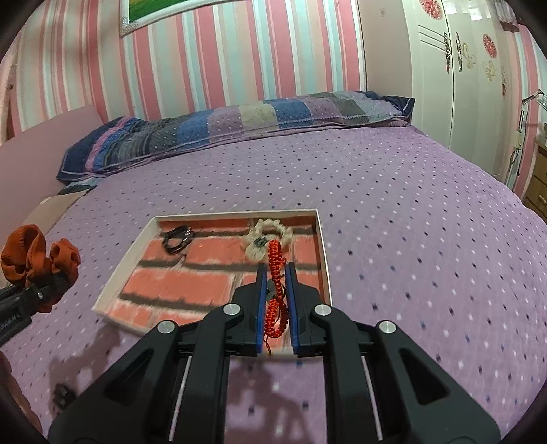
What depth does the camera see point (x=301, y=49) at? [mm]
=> The camera is 1183 mm from point (x=301, y=49).
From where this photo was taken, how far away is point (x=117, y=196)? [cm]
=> Roughly 62.4 cm from the viewpoint.
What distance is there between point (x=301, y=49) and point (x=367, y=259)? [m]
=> Roughly 1.578 m in a straight line.
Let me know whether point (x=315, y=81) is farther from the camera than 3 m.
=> No
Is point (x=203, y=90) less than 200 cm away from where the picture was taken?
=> Yes
